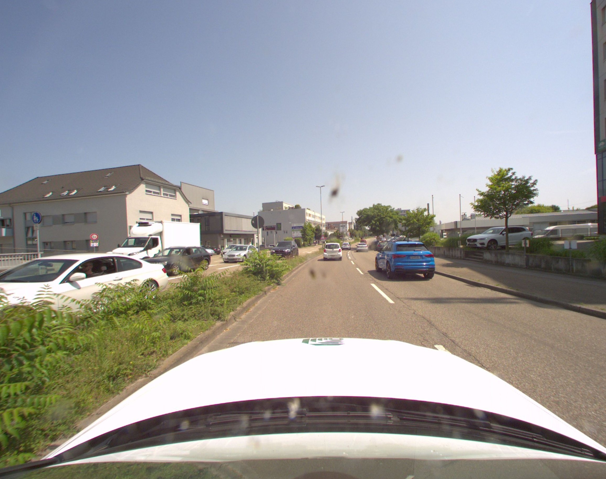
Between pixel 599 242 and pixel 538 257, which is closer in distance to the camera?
pixel 599 242

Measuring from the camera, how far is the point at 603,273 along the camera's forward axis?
7.80 metres

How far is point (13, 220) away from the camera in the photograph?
116 ft

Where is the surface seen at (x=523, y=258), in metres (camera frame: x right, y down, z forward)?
(10.55, 0.89, 11.48)

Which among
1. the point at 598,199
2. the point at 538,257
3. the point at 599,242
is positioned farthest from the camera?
the point at 598,199

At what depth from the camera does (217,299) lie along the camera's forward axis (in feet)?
17.3

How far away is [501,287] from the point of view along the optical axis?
7236mm

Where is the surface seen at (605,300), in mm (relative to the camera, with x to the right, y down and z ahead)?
(6622, 1318, 5133)

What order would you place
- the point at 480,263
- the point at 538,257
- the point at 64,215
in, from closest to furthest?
the point at 538,257, the point at 480,263, the point at 64,215

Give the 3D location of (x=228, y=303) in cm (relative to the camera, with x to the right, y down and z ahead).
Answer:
(-148, 128, 524)

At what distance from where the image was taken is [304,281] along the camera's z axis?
1019 cm

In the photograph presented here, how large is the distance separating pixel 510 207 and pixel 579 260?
605cm

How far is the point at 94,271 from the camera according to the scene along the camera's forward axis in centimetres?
598

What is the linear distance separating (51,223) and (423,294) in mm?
43609

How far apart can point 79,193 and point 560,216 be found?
2787 inches

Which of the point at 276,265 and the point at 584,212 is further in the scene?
the point at 584,212

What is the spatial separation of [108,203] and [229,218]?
1914 cm

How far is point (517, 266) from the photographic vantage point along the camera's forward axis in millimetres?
11735

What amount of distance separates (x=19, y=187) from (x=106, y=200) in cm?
2099

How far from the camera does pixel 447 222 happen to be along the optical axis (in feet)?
154

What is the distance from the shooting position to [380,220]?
44.4 meters

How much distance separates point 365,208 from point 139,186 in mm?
41736

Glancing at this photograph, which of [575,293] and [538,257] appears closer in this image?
[575,293]
